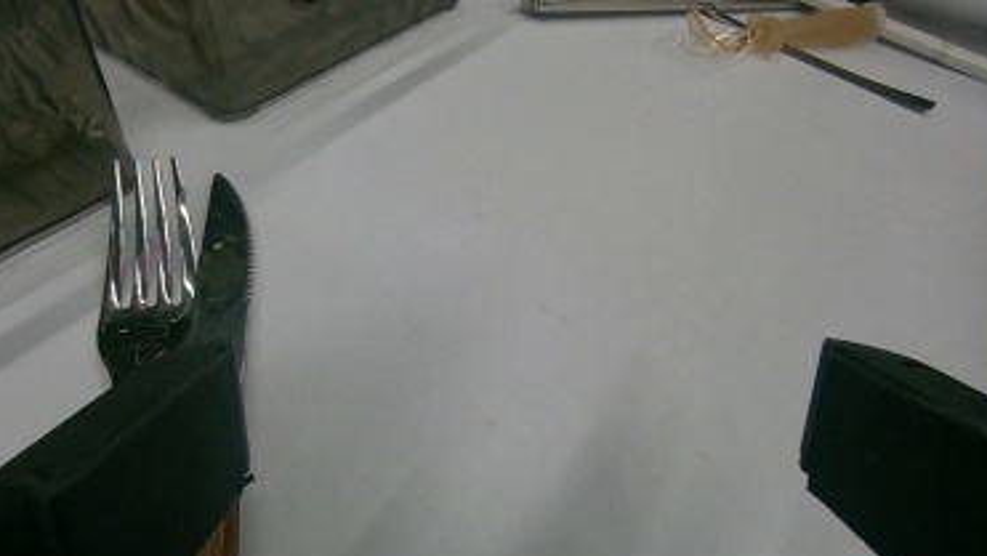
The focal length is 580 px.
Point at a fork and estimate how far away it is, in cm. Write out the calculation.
Location: (147, 307)
Edges: (107, 266), (194, 274)
Apparent size = √((194 − 107)² + (274 − 266)²) = 87 px
Real size ≈ 2.4 cm
Distance from the camera = focal length × real size / apparent size = 580 × 2.4 / 87 = 16.0 cm
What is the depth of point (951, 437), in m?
0.064
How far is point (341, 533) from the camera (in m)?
0.130
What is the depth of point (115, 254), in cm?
16.4
